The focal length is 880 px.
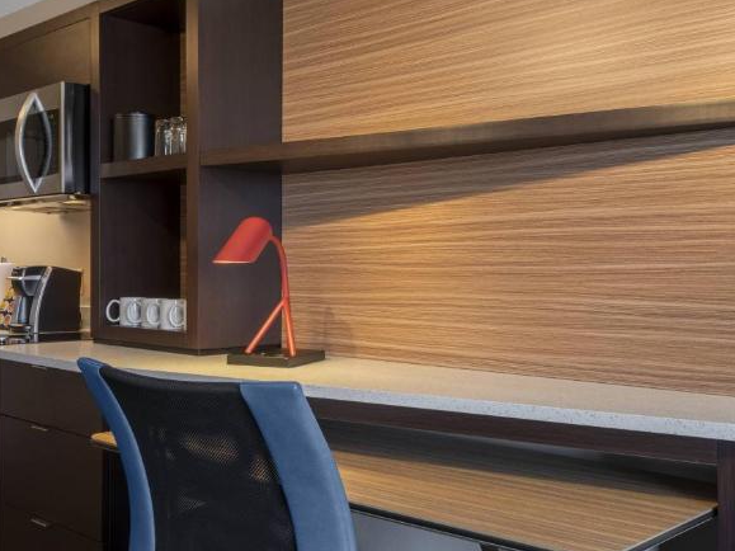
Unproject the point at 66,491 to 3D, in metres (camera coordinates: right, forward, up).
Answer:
(-0.88, 2.51, -0.64)

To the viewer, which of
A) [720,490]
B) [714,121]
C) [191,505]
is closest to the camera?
[191,505]

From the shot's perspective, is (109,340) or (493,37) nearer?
(493,37)

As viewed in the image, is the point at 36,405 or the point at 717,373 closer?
the point at 717,373

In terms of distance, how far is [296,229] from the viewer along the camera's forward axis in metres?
2.79

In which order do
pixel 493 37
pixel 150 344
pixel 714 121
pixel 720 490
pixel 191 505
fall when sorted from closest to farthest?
pixel 191 505, pixel 720 490, pixel 714 121, pixel 493 37, pixel 150 344

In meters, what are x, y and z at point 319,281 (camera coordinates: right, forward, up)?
(-0.15, 2.73, -0.02)

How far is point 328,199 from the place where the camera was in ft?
8.87

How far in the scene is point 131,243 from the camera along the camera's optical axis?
2.97 m

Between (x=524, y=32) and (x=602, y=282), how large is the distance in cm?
66

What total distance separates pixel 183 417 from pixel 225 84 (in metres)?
1.66

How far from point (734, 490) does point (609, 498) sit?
0.66 ft

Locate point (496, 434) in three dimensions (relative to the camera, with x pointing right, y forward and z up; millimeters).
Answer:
(249, 1756, -311)

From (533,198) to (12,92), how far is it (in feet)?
6.95

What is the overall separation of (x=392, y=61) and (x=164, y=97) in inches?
38.1

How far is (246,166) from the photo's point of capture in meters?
2.62

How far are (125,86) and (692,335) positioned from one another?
1965 mm

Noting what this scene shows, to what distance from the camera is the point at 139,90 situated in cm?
301

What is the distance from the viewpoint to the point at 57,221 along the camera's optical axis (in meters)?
3.71

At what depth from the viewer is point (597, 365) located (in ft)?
7.03

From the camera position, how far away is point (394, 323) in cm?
255

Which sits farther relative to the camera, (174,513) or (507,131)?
(507,131)

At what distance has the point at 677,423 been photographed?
154 centimetres
